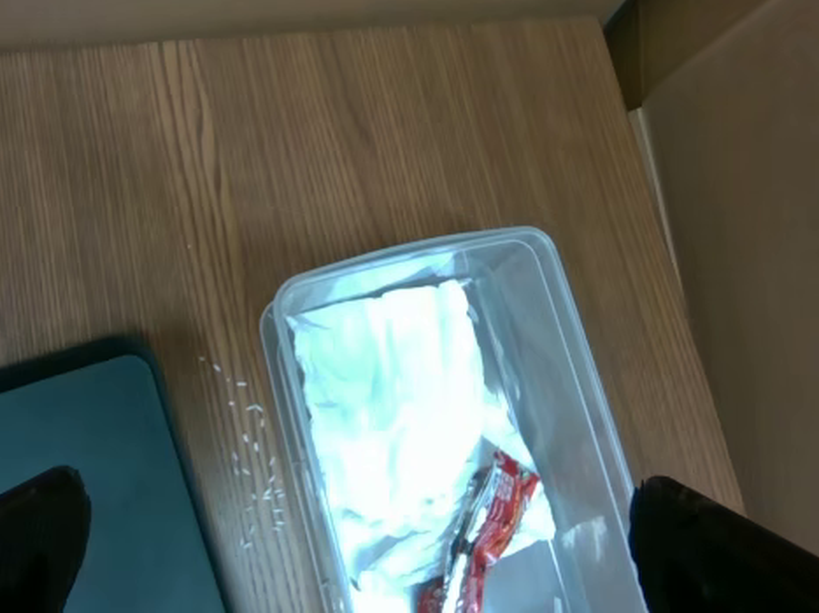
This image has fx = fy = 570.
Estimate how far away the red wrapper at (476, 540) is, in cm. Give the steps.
Actual span ~ 3.3 cm
Edges: (457, 530), (500, 553)
Span in pixels = sqrt((500 - 457)**2 + (553 - 530)**2) = 49 px
Distance from the camera = focal length * actual span / span in pixels = 570 * 3.3 / 49 = 38.4 cm
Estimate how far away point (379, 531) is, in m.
0.38
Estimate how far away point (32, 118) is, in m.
0.41
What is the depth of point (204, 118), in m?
0.44
